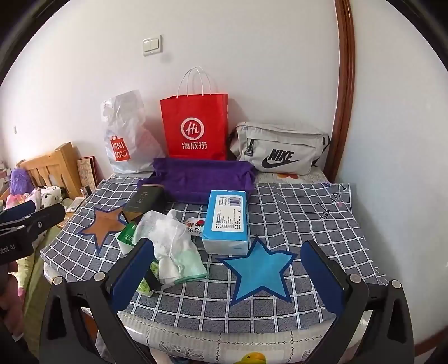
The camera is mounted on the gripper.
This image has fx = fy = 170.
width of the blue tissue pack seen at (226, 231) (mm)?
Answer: 88
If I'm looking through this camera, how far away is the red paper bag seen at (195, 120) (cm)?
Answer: 56.0
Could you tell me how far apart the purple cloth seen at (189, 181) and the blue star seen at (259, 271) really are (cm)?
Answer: 38.1
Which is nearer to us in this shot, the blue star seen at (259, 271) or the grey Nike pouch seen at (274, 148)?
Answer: blue star
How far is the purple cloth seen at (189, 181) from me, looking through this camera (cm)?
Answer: 58.0
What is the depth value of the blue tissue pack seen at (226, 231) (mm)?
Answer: 335
